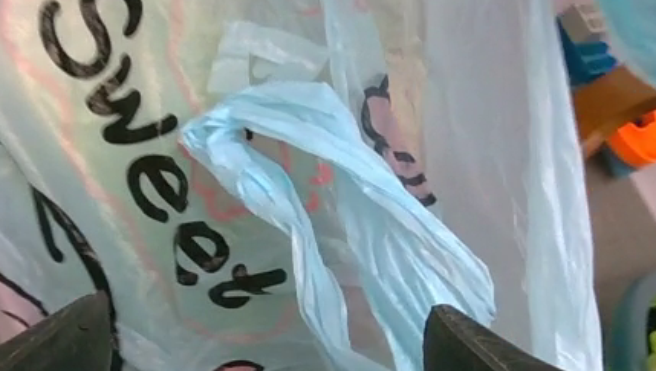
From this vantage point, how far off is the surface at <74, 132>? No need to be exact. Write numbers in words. Twenty-two centimetres
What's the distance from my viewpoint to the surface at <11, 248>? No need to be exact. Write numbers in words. Twenty centimetres
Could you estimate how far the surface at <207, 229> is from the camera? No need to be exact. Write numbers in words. Twenty-two centimetres
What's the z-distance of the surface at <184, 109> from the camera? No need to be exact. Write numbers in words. Twenty-two centimetres
